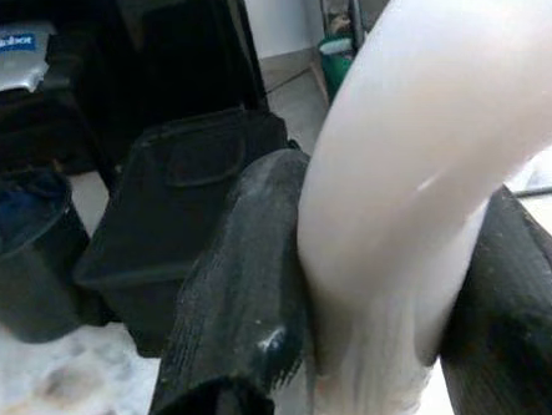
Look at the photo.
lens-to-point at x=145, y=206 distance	967 mm
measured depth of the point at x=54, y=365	1035 mm
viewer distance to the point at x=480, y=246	64 mm
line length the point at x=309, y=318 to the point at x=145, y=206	939 mm
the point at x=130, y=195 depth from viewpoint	1004 mm
